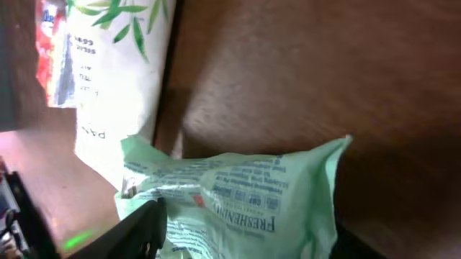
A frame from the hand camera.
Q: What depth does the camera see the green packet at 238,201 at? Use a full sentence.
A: Measured from the camera, the green packet at 238,201 is 8.0 cm away.
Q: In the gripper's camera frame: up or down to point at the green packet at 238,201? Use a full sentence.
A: Judging by the wrist camera, the tool tip reaches alignment with the green packet at 238,201 by moving up.
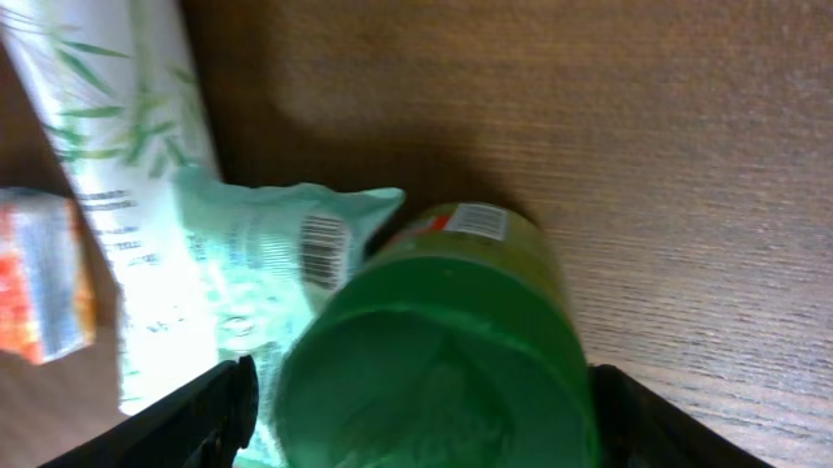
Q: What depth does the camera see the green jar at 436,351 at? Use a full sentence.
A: Measured from the camera, the green jar at 436,351 is 7.3 cm away.
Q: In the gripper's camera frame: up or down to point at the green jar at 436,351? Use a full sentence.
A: Judging by the wrist camera, the tool tip reaches alignment with the green jar at 436,351 by moving up.
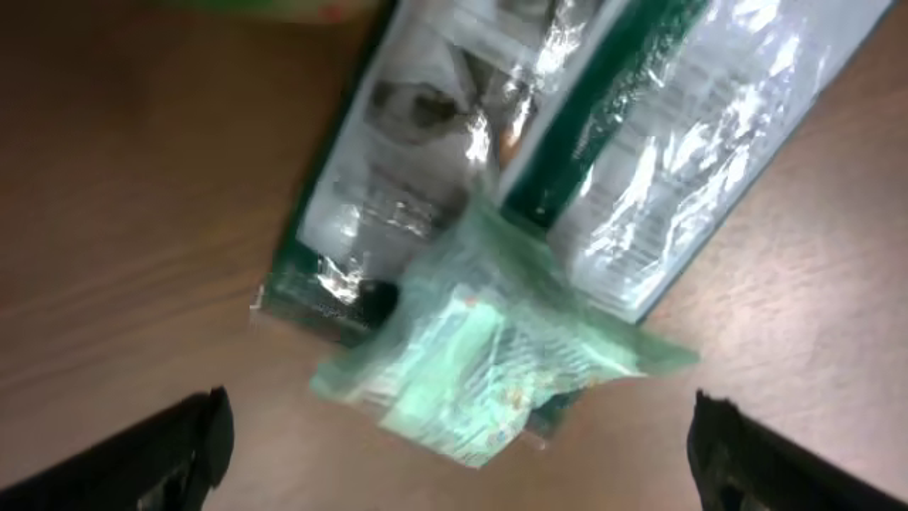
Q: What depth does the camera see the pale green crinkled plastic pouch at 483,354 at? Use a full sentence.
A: Measured from the camera, the pale green crinkled plastic pouch at 483,354 is 14.4 cm away.
